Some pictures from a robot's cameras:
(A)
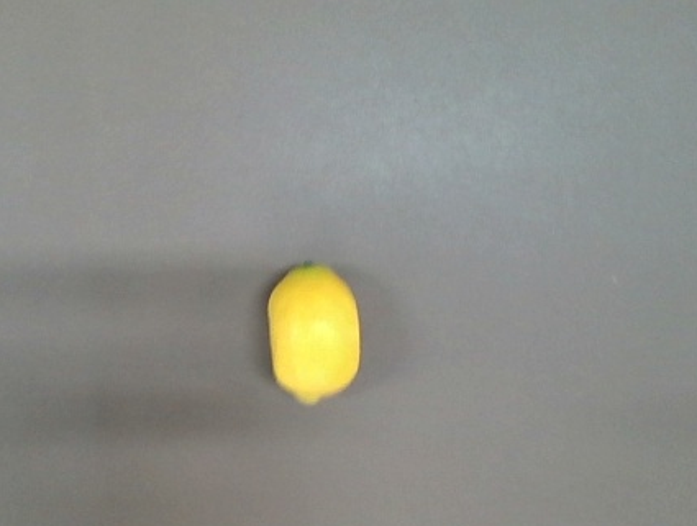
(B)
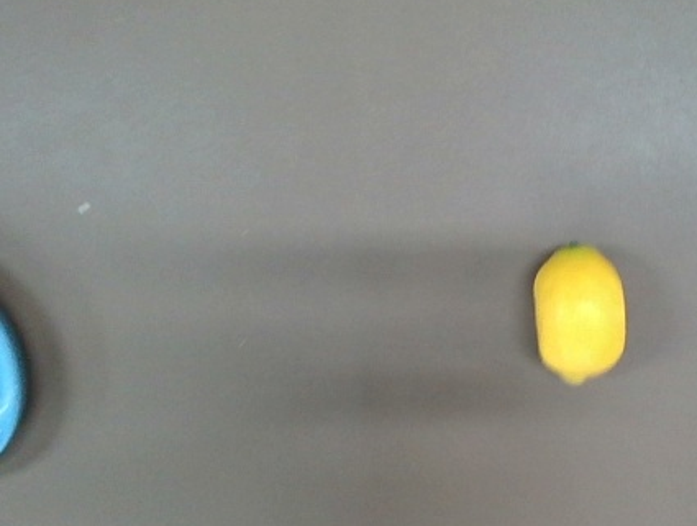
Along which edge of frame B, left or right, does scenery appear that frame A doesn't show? left
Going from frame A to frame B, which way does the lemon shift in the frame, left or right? right
